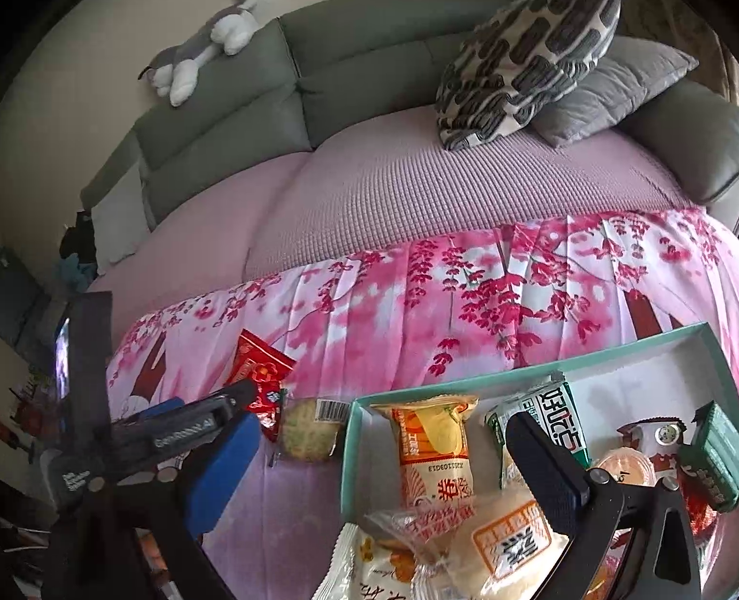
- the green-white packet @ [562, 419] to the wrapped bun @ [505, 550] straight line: 90 millimeters
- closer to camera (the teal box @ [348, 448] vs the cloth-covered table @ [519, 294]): the teal box
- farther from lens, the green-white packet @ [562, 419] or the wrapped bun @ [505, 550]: the green-white packet
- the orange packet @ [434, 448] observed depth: 140 millimeters
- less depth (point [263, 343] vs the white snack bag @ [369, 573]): the white snack bag @ [369, 573]
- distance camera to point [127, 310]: 586 millimeters
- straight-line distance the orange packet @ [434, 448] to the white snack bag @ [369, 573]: 82 millimeters
